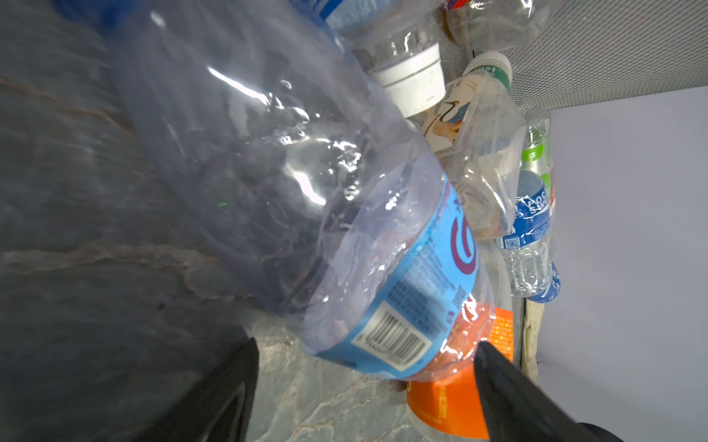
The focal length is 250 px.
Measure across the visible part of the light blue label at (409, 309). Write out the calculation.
Real span ≈ 7.7 cm
Endpoints: (363, 372), (469, 229)
Span in the image = √((469 − 363)² + (372 − 229)²) = 178 px
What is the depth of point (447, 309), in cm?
10.9
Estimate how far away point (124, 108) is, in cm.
7.1
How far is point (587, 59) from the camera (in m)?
0.22
